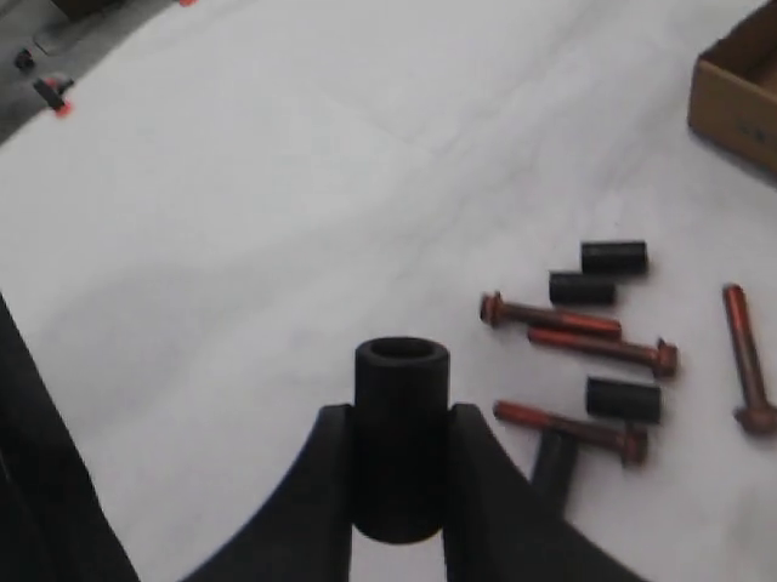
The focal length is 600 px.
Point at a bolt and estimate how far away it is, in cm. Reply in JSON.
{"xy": [629, 443], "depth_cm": 27.3}
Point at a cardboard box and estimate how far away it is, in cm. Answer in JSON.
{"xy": [732, 109], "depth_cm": 31.8}
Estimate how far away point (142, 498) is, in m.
0.353
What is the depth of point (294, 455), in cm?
33.6
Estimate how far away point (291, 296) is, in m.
0.386
